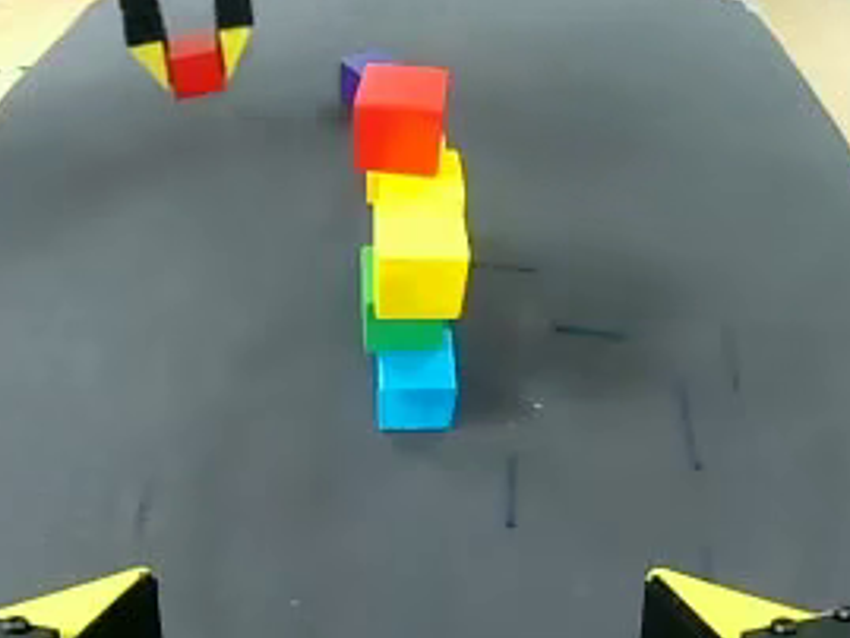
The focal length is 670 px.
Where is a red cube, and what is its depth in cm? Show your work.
Position in the image: (399, 102)
Endpoints: (354, 114), (445, 123)
Size in pixels = √((445 − 354)² + (123 − 114)²) = 91 px
Physical size ≈ 3.1 cm
Depth = focal length × physical size / size in pixels = 670 × 3.1 / 91 = 22.8 cm
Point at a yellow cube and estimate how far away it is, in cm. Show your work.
Position in the image: (421, 241)
Endpoints: (421, 206), (421, 317)
Size in pixels = 317 − 206 = 111 px
Physical size ≈ 3.7 cm
Depth = focal length × physical size / size in pixels = 670 × 3.7 / 111 = 22.3 cm
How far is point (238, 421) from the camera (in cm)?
27.0
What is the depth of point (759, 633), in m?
0.07
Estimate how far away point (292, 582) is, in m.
0.23
